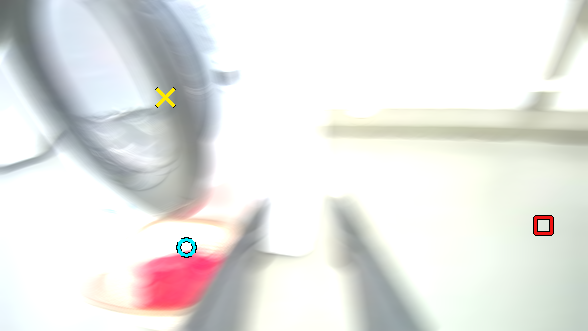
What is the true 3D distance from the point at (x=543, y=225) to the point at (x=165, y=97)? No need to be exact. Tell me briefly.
Roughly 85cm.
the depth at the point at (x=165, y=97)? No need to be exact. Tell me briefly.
About 22cm from the camera.
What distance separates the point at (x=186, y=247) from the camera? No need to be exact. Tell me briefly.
It's about 56cm away.
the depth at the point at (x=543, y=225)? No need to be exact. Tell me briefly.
It's 54cm away.
